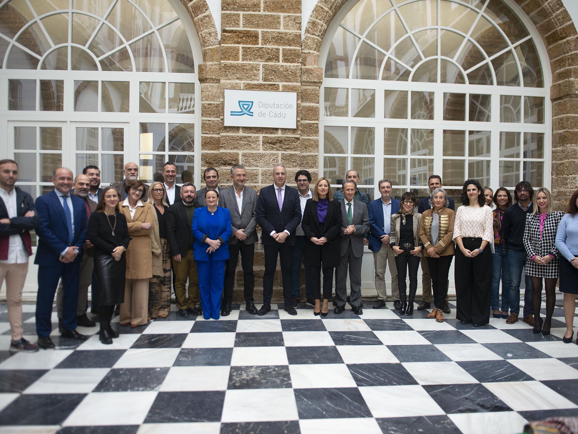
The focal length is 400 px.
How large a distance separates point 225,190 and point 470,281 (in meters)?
3.09

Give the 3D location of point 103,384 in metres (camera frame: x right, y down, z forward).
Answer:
(-1.34, 1.21, 2.90)

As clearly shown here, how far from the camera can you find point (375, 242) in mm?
5211

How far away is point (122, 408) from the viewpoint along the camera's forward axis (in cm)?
258

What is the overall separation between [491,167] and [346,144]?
2.32m

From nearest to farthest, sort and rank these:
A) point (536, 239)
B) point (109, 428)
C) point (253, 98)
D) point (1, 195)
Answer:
point (109, 428) → point (1, 195) → point (536, 239) → point (253, 98)

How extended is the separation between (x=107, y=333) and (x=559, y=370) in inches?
158

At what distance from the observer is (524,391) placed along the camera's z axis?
291 centimetres

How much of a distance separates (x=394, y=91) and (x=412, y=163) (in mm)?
1115

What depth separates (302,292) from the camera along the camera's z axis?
17.7 ft

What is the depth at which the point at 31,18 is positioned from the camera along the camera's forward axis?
17.8 feet

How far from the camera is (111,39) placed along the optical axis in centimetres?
555

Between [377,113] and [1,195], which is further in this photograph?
[377,113]

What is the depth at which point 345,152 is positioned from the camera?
19.3 ft

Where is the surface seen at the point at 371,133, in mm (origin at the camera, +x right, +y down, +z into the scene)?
(1227, -1240, 5944)

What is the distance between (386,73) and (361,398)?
15.6ft

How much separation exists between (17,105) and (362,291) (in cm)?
544

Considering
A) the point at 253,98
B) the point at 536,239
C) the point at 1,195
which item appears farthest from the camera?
the point at 253,98

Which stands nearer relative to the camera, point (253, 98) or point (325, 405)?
point (325, 405)

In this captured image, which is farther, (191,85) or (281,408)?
(191,85)

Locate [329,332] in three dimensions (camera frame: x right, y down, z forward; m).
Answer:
(0.43, 1.21, 4.19)

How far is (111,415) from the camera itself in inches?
97.8

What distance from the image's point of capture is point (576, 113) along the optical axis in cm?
596
